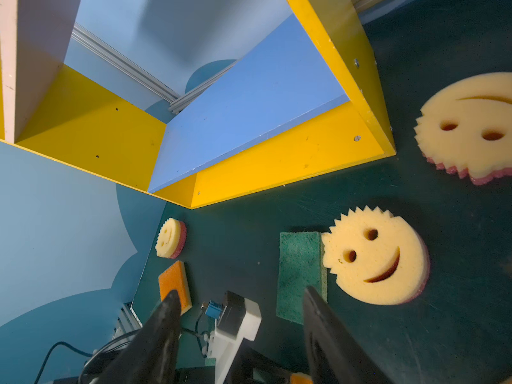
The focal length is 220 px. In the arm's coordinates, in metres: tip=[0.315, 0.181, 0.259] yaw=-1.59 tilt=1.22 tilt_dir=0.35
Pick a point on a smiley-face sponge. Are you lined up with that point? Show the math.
Smiley-face sponge: pixel (377, 258)
Going straight down, the gripper lands at: (391, 317)
Error right in the picture: about 0.015 m (as if seen from straight overhead; perspective puts the point's pixel left of the landing spot)
Error up in the picture: about 0.051 m
Picture right, in the arm's axes = (cos(yaw), sin(yaw)) = (cos(-1.59), sin(-1.59)) = (-0.019, -1.000)
Picture up, in the arm's axes = (-sin(yaw), cos(yaw)) = (1.000, -0.019)
Move = error right * picture right + error up * picture up = 0.015 * (-0.019, -1.000) + 0.051 * (1.000, -0.019) = (0.051, -0.016) m
Target = tip + move = (0.315, 0.181) + (0.051, -0.016) = (0.366, 0.165) m
Distance to move = sqrt(0.051^2 + (-0.016)^2) = 0.053 m
Lined up (within 0.02 m)? 0.053 >= 0.02, so no
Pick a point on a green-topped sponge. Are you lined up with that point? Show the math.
Green-topped sponge: pixel (302, 271)
Going straight down, the gripper lands at: (391, 317)
Error right in the picture: about -0.087 m
Error up in the picture: about 0.056 m
Picture right, in the arm's axes = (cos(yaw), sin(yaw)) = (cos(-1.59), sin(-1.59)) = (-0.019, -1.000)
Picture up, in the arm's axes = (-sin(yaw), cos(yaw)) = (1.000, -0.019)
Move = error right * picture right + error up * picture up = -0.087 * (-0.019, -1.000) + 0.056 * (1.000, -0.019) = (0.058, 0.086) m
Target = tip + move = (0.315, 0.181) + (0.058, 0.086) = (0.373, 0.267) m
Distance to move = sqrt(0.058^2 + 0.086^2) = 0.104 m
Lined up (within 0.02 m)? 0.104 >= 0.02, so no
